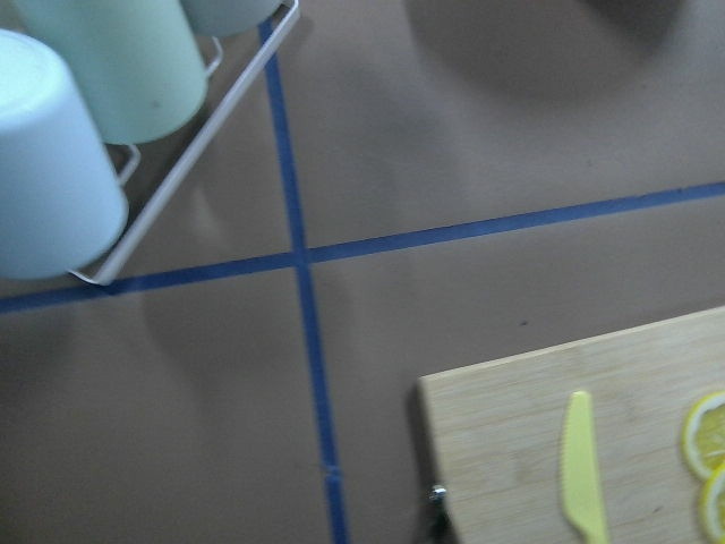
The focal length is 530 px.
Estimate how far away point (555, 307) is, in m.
0.346
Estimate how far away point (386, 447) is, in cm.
32.3
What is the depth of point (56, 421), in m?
0.313
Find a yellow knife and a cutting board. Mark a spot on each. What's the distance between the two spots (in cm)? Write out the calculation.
Yellow knife: at (582, 501), depth ≈ 30.8 cm
Cutting board: at (494, 414), depth ≈ 31.6 cm
Offset across the image ≈ 7.0 cm
Depth offset = 31.6 − 30.8 = 0.8 cm
Distance = √(offset across the image² + depth offset²) = √(7.0² + 0.8²) = 7.0 cm
